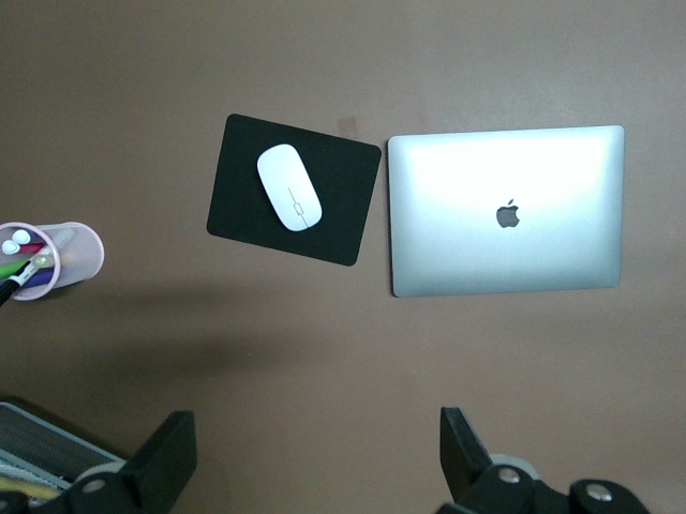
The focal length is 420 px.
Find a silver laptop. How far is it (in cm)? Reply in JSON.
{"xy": [510, 211], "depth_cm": 54.0}
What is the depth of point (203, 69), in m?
0.53
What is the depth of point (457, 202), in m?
0.54
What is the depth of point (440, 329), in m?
0.57
